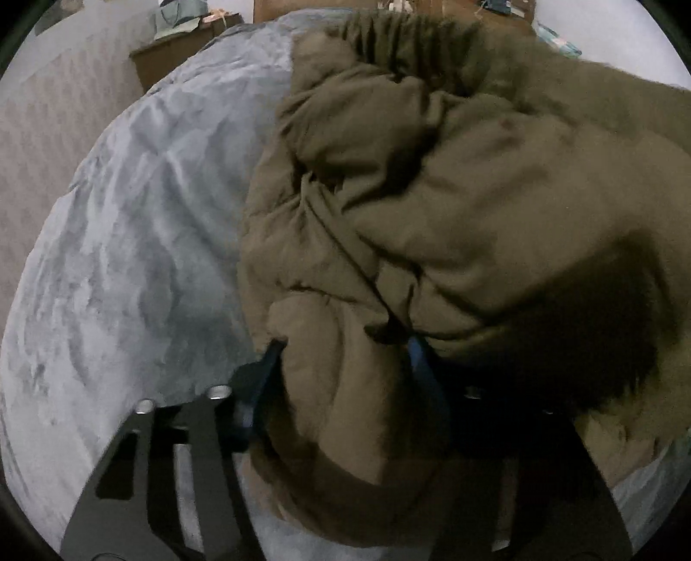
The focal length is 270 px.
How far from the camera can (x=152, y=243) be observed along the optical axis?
202mm

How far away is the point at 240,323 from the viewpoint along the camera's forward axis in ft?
0.592

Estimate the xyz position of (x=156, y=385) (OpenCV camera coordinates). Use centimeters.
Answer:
(-13.7, 7.8, 14.6)

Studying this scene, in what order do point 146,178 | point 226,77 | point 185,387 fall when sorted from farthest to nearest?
point 226,77 → point 146,178 → point 185,387

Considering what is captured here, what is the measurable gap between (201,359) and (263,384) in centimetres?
11.4

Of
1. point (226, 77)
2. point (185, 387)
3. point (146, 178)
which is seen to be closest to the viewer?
point (185, 387)

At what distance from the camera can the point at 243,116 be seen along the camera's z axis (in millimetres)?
304

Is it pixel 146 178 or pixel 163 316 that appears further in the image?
pixel 146 178

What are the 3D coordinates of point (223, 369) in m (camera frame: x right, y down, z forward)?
(-0.083, 0.063, 0.162)

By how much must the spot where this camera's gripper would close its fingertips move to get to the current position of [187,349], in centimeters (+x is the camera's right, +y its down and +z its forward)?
(-11.4, 1.7, 3.3)

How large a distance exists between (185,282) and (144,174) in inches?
7.56

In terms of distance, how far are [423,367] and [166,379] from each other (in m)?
0.173

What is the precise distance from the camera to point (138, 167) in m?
0.253

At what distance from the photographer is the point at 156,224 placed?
21.2 cm

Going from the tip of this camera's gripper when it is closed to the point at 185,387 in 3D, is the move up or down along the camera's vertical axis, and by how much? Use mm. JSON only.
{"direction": "down", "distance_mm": 41}

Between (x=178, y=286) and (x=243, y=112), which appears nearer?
(x=178, y=286)

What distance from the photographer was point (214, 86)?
35.9cm

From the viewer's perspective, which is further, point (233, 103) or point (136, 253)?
point (233, 103)

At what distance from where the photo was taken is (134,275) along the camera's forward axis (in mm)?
185

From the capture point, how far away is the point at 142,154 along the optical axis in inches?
10.47

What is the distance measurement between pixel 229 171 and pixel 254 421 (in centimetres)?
26.3

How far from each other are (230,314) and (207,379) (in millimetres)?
51

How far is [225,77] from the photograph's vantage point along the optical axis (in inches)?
15.00

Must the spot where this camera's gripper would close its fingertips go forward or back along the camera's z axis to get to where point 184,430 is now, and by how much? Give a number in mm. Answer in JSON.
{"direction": "back", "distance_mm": 71}

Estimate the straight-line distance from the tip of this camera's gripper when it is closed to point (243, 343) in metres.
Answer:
0.083

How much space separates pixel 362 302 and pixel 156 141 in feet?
1.275

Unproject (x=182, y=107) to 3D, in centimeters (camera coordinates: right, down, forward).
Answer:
(-27.8, -29.3, 32.2)
